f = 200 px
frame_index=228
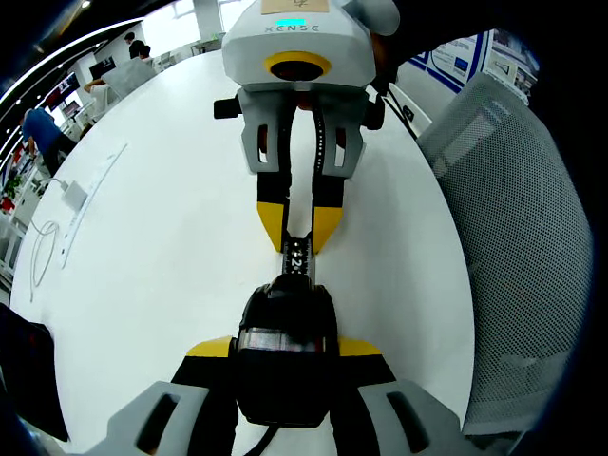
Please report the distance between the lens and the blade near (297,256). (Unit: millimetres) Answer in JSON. {"result_mm": 166}
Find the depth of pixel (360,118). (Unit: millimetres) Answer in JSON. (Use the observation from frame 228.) {"result_mm": 109}
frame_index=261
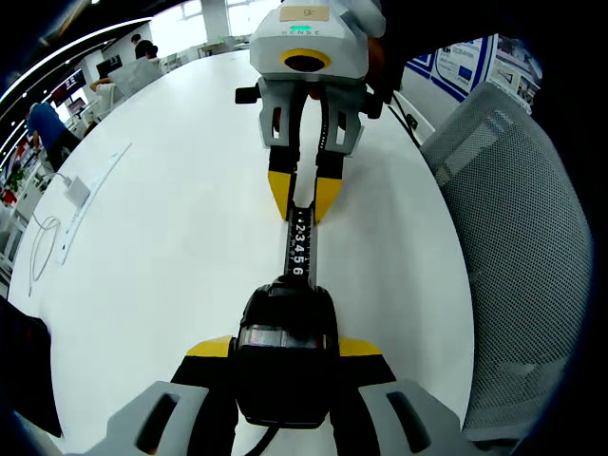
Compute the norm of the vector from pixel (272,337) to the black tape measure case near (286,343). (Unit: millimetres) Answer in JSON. {"result_mm": 7}
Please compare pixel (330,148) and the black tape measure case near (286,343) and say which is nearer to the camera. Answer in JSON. {"result": "black tape measure case near (286,343)"}
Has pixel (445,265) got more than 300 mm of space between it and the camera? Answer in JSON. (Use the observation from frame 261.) {"result": false}
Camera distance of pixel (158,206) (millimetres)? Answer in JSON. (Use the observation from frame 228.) {"result_mm": 208}
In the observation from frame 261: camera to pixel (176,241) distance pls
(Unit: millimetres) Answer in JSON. {"result_mm": 185}
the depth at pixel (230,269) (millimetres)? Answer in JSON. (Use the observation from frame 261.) {"result_mm": 172}
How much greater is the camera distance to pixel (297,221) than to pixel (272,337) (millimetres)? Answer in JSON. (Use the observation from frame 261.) {"result_mm": 111}
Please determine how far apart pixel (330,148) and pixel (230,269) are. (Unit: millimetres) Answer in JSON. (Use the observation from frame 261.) {"result_mm": 134}
